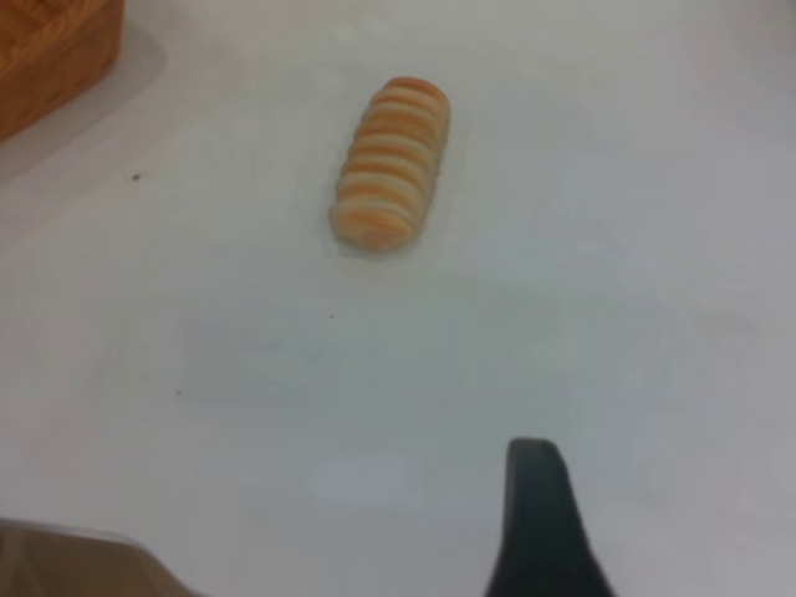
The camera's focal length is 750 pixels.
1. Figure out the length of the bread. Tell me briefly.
Around 12.7 centimetres long.
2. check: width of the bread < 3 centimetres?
nope
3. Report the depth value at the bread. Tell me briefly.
Estimated at 50.1 centimetres.
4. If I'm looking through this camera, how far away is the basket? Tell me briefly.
49.9 centimetres from the camera.
